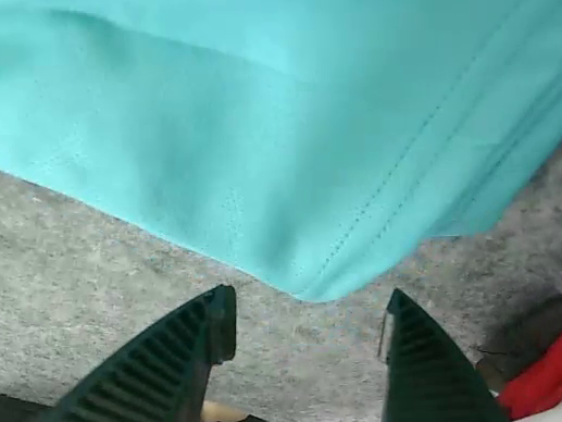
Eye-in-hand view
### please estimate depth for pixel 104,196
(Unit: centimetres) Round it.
13 centimetres

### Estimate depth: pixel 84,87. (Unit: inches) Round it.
5 inches

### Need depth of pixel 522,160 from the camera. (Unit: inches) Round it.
5 inches

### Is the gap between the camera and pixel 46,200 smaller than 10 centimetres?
no

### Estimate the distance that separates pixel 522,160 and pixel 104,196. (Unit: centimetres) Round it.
11 centimetres

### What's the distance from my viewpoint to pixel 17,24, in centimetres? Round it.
11 centimetres

